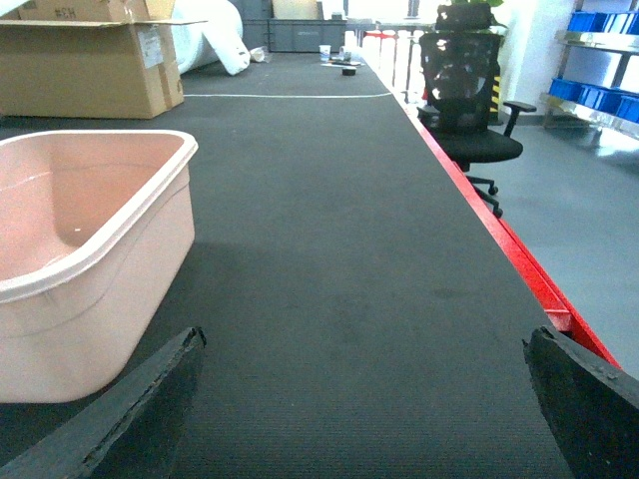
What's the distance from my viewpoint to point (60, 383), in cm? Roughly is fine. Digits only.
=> 30
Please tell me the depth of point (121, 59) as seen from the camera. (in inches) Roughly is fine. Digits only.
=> 42
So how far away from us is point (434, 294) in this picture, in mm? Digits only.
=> 462
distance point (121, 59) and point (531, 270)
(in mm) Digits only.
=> 1136
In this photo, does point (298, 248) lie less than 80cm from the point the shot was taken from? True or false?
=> true
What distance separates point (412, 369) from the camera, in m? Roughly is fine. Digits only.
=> 0.37
